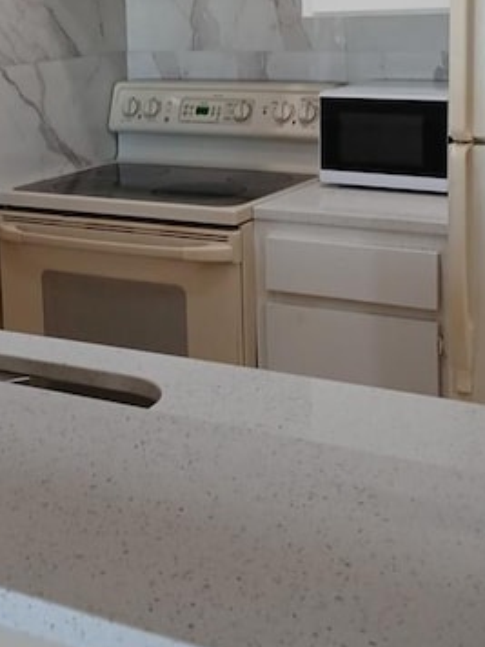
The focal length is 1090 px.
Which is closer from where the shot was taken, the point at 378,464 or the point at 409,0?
the point at 378,464

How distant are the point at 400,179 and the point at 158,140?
0.97m

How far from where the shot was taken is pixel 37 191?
119 inches

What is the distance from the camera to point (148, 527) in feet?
3.03

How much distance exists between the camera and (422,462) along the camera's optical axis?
1057 millimetres

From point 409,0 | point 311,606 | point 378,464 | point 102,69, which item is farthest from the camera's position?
point 102,69

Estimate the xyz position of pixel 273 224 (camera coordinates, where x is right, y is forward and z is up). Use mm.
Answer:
(78, 2762, 252)

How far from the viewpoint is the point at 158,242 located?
111 inches

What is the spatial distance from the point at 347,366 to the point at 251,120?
0.86 meters

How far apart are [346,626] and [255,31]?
2723mm

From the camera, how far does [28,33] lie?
3.07 metres

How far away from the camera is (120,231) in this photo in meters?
2.87

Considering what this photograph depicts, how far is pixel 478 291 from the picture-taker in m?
2.28

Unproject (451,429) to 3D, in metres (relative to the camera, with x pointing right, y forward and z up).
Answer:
(0.21, 1.15, -0.10)

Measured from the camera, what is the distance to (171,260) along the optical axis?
283 cm

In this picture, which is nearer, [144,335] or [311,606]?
[311,606]

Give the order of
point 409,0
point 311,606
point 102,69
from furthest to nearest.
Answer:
point 102,69 → point 409,0 → point 311,606

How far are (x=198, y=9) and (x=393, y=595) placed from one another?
111 inches

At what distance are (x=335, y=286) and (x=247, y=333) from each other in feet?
0.92

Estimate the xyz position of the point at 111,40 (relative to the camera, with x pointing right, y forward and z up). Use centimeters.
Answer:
(-43, 346, 92)

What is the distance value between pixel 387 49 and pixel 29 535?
96.8 inches

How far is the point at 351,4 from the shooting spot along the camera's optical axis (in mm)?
2728

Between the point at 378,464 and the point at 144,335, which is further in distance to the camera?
the point at 144,335
